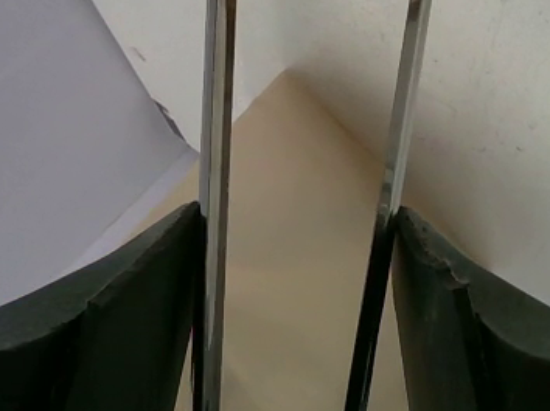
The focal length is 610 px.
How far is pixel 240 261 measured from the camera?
392 mm

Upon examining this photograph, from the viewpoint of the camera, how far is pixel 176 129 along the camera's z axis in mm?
1025

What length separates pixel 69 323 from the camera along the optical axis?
3.19 inches

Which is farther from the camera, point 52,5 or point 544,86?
point 52,5

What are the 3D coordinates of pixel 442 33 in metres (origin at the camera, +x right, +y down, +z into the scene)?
(0.089, -0.092, 0.313)

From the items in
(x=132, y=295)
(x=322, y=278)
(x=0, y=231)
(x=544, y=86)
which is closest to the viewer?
(x=132, y=295)

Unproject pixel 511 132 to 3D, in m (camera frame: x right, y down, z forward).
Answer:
(0.136, -0.042, 0.338)

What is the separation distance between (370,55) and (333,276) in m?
0.145

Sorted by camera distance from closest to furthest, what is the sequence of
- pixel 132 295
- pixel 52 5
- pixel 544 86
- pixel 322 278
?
pixel 132 295
pixel 544 86
pixel 322 278
pixel 52 5

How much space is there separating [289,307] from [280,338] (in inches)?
0.76

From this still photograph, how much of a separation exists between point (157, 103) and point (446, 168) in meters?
0.640

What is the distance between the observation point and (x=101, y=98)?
0.906 meters

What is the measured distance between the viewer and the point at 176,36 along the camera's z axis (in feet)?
2.084

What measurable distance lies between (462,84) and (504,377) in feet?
0.983

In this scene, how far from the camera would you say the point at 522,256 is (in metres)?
0.455

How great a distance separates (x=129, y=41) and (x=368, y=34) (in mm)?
505

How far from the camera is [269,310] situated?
381 millimetres

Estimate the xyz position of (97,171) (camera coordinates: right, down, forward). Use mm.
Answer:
(-282, -56, 993)

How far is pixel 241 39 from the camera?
1.699ft

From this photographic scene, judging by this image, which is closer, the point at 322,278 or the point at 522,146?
the point at 522,146

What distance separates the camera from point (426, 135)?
1.366ft

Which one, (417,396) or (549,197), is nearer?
(417,396)

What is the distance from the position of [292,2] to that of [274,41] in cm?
7.2
